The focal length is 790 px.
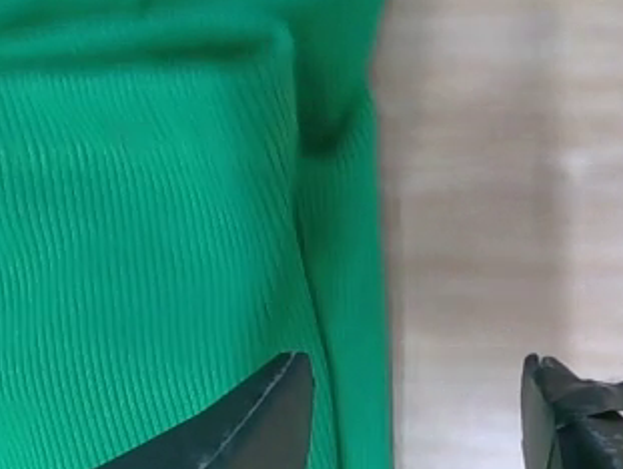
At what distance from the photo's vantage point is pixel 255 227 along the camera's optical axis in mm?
159

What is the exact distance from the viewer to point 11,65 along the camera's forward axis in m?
0.166

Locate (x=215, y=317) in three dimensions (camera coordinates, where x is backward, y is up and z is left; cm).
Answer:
(-16.0, -1.7, 1.9)

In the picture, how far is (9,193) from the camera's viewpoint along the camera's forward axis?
0.531 feet

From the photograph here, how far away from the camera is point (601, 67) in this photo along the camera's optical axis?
0.496ft

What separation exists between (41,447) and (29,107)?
0.070 meters

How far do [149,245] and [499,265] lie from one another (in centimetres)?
7.2

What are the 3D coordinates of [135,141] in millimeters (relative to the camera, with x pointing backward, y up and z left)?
(-158, 18, 33)

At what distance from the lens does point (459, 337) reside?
6.73 inches

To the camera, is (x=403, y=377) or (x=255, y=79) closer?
(x=255, y=79)

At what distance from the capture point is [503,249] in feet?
0.539

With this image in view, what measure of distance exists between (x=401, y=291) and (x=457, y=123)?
39mm

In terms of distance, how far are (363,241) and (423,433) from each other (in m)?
0.048

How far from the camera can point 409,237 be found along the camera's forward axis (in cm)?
17.0

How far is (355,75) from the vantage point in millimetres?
164

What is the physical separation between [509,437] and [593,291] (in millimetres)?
39

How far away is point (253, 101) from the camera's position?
0.508 ft

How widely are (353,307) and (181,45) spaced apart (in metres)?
0.064

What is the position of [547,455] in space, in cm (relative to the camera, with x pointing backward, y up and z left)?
(-11.1, -3.3, -3.5)
